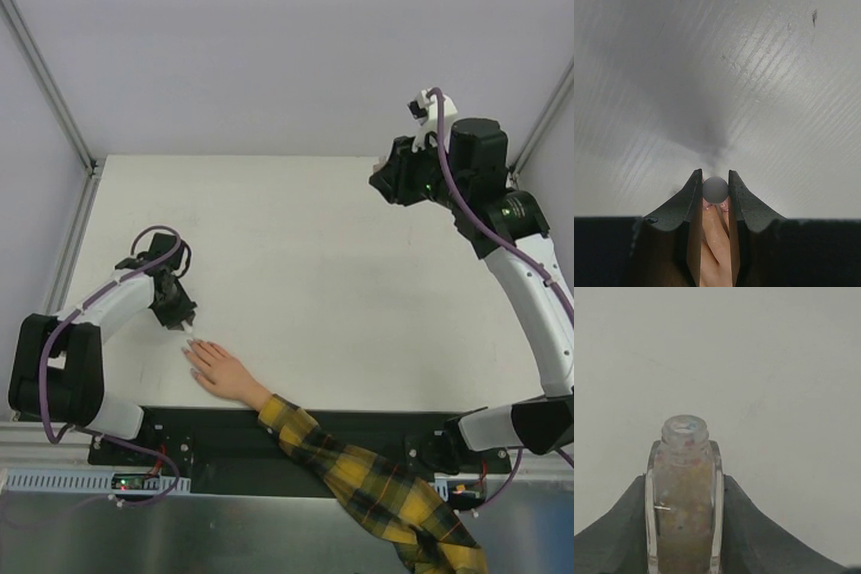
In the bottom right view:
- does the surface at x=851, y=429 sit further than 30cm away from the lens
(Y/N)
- Y
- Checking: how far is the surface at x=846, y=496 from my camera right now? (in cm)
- 49.1cm
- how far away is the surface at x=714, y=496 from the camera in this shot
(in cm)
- 11.5cm
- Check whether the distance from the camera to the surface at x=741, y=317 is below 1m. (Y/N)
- Y
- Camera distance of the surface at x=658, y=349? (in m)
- 0.578m
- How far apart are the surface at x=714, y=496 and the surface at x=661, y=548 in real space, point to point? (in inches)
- 0.8in
